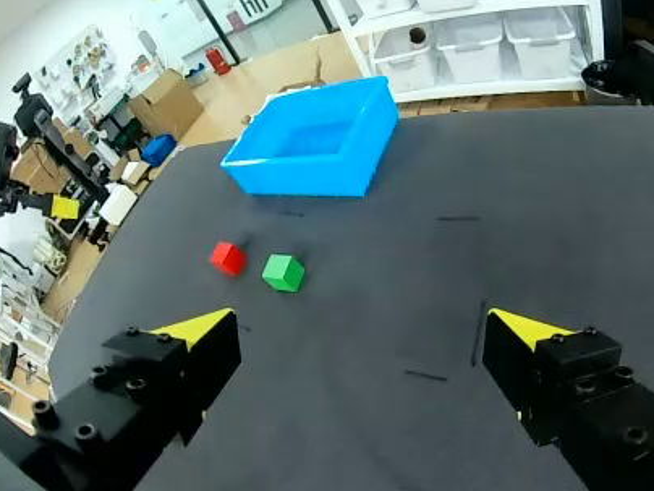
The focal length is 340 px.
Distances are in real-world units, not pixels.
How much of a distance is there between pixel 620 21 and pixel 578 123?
3.946 feet

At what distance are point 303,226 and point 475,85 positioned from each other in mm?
1324

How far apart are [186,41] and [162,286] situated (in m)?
4.73

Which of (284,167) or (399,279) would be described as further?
(284,167)

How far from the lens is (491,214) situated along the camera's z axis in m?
0.31

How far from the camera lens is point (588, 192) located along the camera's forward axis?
0.853ft

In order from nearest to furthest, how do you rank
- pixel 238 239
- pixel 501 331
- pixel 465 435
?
1. pixel 501 331
2. pixel 465 435
3. pixel 238 239

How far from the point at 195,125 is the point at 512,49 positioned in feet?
9.62

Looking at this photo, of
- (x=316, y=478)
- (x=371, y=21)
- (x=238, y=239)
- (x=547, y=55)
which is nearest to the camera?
(x=316, y=478)

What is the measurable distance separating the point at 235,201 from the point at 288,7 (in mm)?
3578

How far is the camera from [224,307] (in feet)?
1.37

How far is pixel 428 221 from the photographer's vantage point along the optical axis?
0.34 m

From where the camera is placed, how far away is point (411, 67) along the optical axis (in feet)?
4.57

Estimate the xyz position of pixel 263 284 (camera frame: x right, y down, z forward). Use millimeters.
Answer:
(-77, 48, 409)

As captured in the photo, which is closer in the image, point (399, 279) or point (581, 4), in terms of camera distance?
point (399, 279)

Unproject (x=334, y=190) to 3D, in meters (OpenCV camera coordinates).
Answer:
(0.009, -0.068, 0.424)

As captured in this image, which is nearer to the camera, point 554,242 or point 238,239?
point 554,242

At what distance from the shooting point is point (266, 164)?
42.8 cm

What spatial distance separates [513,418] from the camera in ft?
0.66

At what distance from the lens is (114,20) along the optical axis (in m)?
3.46

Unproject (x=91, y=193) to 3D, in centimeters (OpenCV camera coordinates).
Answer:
(-218.3, -37.1, 257.9)

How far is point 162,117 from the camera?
3006mm

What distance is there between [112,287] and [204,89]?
13.059ft
